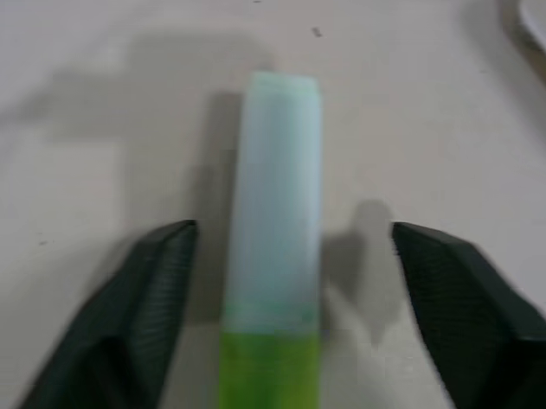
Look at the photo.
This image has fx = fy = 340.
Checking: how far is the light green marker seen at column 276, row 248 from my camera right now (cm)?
Roughly 8.7 centimetres from the viewpoint.
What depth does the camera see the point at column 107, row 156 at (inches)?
I'd say 4.4 inches.
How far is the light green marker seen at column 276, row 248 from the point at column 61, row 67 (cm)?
Best guess: 10.1 centimetres.
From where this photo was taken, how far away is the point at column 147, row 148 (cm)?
I'd say 11.3 centimetres.
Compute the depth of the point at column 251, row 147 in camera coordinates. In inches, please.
It's roughly 3.9 inches from the lens.
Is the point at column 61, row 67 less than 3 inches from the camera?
No
